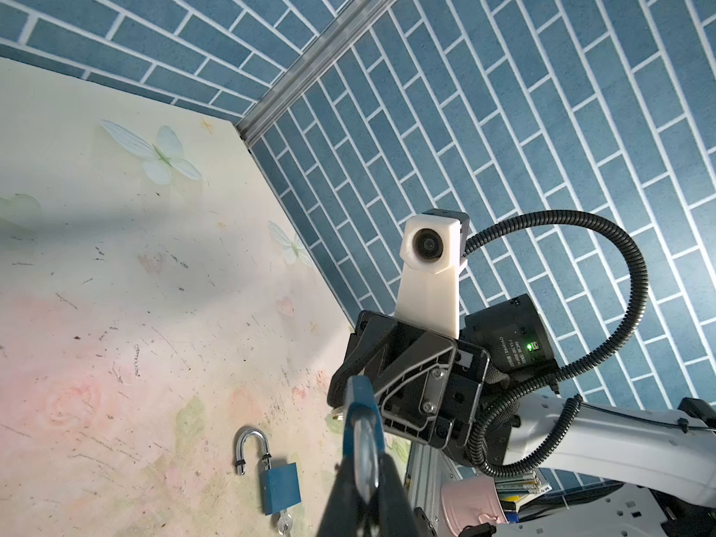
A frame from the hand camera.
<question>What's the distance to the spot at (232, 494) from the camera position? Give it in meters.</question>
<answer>0.282 m</answer>
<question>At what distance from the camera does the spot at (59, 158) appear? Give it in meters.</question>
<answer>0.310 m</answer>
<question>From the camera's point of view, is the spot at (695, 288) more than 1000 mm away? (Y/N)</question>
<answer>N</answer>
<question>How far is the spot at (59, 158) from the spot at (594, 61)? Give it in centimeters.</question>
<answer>69.9 cm</answer>
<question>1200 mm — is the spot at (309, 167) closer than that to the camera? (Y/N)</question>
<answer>Y</answer>
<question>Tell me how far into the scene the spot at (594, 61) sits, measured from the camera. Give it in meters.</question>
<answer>0.476 m</answer>
